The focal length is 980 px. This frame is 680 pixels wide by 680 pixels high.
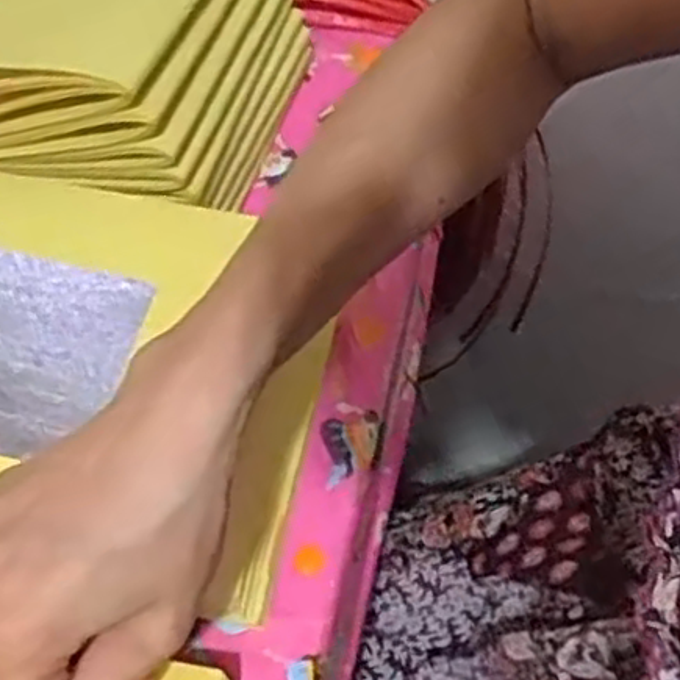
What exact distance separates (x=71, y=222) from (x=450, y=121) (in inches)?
6.82

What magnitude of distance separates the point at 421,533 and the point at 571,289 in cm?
47.4

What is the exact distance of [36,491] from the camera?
0.984 feet

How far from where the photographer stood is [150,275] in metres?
0.414

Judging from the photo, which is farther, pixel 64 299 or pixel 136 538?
pixel 64 299

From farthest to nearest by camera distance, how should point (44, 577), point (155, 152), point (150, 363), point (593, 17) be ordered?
point (155, 152)
point (593, 17)
point (150, 363)
point (44, 577)

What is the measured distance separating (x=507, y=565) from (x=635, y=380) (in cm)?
59.8

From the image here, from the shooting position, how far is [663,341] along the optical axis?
3.422ft

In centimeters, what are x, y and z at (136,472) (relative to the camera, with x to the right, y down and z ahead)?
(-6.1, 4.0, 29.1)

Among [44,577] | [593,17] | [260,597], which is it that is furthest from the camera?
[260,597]

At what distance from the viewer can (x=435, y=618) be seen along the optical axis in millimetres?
582

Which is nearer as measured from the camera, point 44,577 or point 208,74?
point 44,577

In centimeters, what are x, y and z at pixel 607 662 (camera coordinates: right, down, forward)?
(11.1, 13.5, 42.6)

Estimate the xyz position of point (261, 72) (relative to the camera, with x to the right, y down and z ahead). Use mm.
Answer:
(-41, -142, 513)

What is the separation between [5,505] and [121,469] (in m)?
0.044

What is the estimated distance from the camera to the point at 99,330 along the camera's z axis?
0.395 metres

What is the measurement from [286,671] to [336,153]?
208mm

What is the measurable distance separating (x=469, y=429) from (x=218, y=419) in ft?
2.586

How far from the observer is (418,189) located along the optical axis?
0.357 metres

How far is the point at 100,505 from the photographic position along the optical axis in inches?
11.36

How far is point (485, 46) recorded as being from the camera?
0.359 m

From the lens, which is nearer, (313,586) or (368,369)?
(313,586)

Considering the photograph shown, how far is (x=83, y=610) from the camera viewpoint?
0.935 feet
